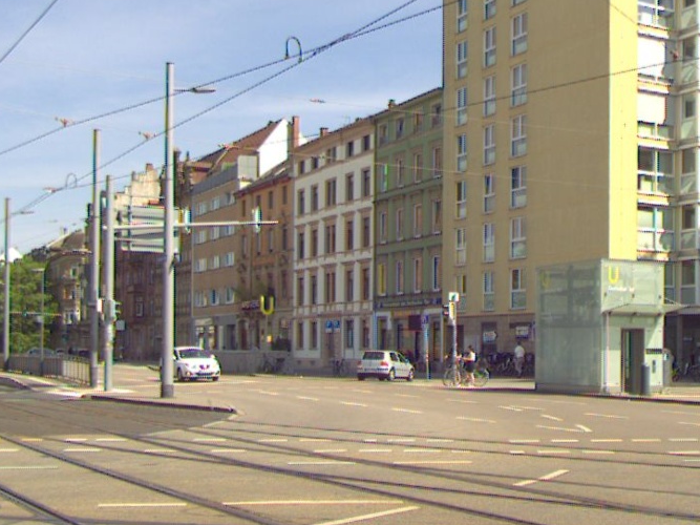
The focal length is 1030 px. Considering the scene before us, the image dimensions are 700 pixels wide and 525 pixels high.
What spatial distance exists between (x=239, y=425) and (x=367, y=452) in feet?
18.6

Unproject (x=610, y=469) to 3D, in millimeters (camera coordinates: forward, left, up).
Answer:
(12518, -3233, -2464)

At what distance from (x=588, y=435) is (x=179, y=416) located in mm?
9467

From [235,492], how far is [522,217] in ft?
153

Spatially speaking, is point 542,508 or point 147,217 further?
point 147,217

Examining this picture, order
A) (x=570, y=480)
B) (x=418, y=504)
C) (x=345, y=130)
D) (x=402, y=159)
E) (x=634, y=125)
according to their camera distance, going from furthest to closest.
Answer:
1. (x=345, y=130)
2. (x=402, y=159)
3. (x=634, y=125)
4. (x=570, y=480)
5. (x=418, y=504)

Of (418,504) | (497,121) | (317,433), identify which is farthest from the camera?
(497,121)

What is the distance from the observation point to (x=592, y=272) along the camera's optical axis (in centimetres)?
3325

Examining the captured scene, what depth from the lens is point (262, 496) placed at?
10.6 meters

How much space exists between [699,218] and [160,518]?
46.1 m

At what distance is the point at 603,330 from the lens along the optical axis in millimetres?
33216

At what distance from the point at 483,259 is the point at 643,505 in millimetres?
49651

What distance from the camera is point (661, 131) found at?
52119 millimetres

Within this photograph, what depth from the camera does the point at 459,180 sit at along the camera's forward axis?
62153 mm

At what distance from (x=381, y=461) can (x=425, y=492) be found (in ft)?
8.86

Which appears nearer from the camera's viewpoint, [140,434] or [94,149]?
[140,434]

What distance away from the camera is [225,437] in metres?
17.4

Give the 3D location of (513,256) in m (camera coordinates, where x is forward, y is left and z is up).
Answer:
(56.48, -9.09, 0.28)

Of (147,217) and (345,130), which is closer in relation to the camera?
(147,217)

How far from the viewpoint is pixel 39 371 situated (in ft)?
155

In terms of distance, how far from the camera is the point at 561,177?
52991 mm

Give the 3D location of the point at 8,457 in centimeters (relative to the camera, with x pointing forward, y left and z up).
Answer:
(1468, 476, -264)

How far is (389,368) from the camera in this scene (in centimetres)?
4898
